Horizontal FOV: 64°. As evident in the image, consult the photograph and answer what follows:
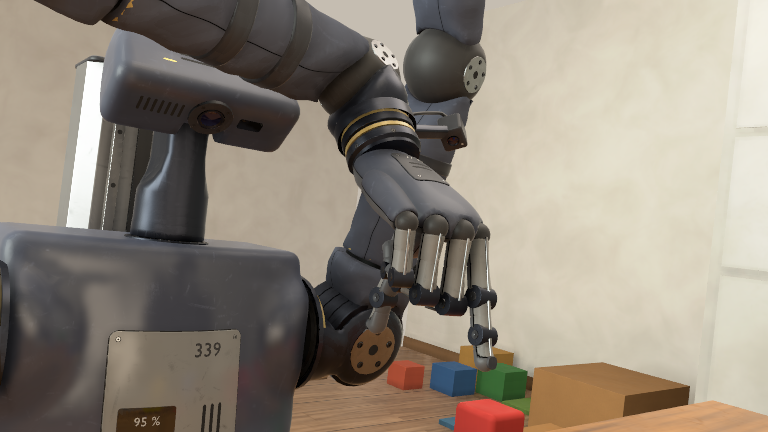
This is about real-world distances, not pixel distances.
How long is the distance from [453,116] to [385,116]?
0.384ft

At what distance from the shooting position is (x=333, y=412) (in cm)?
315.4

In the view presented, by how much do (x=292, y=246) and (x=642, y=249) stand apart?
14.324 ft

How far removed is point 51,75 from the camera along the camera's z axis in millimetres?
5507

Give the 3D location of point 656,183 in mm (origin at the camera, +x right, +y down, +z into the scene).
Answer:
(1596, -190, 3612)

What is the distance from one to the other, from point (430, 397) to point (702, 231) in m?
1.80

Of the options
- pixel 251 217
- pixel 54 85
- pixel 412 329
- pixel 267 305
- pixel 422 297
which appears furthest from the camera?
pixel 251 217

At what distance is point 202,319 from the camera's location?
580 mm

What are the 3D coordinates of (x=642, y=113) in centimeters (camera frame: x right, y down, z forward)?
(156.2, -61.9, 372.6)

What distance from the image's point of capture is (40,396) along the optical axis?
1.657ft

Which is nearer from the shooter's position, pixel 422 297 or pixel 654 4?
pixel 422 297

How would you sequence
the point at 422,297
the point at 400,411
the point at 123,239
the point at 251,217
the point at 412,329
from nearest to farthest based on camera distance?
the point at 422,297 < the point at 123,239 < the point at 400,411 < the point at 412,329 < the point at 251,217

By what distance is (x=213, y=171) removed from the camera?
6.50 m

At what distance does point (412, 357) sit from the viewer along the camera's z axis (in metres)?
4.76

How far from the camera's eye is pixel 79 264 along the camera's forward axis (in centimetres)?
53.0

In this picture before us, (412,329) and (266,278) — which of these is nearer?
(266,278)

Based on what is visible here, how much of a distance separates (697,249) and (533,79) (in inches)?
65.72

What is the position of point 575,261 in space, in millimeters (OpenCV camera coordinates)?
(1235, 293, 3978)

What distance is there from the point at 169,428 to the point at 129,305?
0.12m

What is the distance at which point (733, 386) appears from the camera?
1.96 m

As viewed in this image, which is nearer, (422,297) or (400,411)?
(422,297)

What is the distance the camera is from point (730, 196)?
2.02 metres

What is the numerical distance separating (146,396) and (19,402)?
0.10 meters
